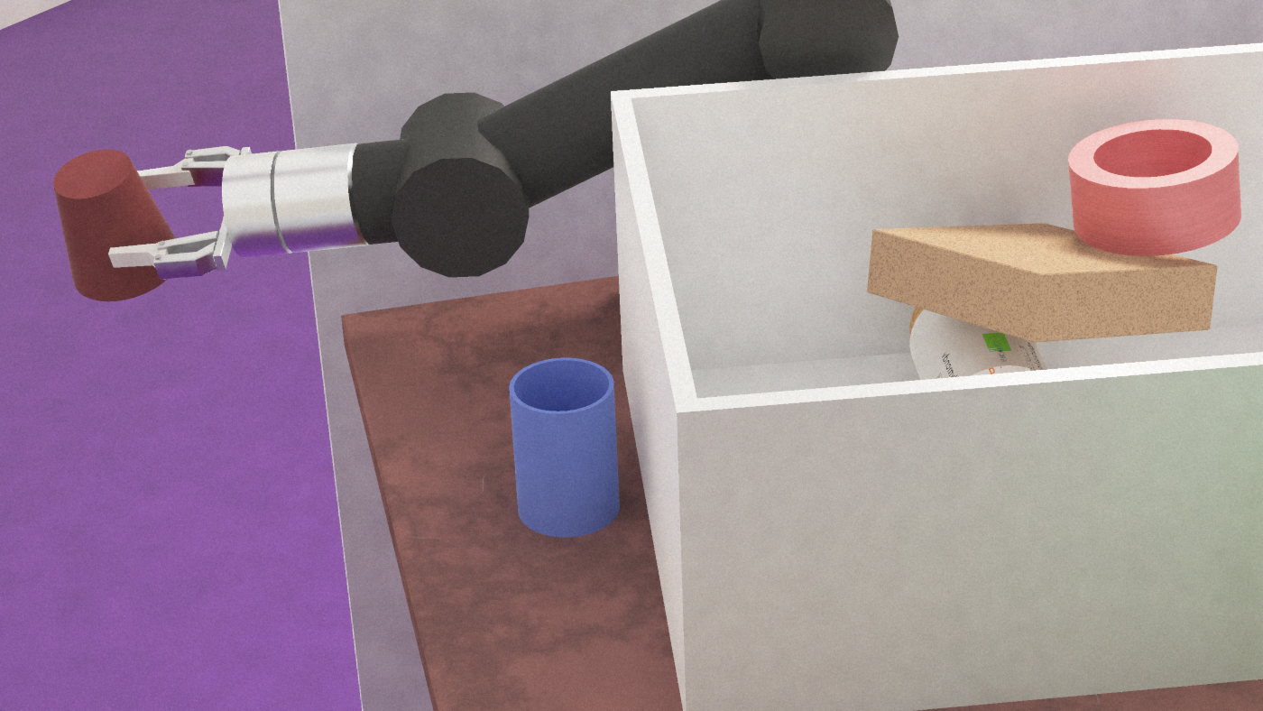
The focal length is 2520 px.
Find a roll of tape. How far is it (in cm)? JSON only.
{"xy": [1155, 203], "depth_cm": 159.8}
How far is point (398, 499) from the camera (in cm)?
167.3
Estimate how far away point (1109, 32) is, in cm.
207.7
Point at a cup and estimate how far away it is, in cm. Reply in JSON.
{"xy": [106, 222], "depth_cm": 177.8}
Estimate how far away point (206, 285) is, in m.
3.786
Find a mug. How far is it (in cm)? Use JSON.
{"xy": [565, 447], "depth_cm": 159.3}
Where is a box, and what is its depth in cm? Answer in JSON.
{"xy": [1039, 281], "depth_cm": 152.6}
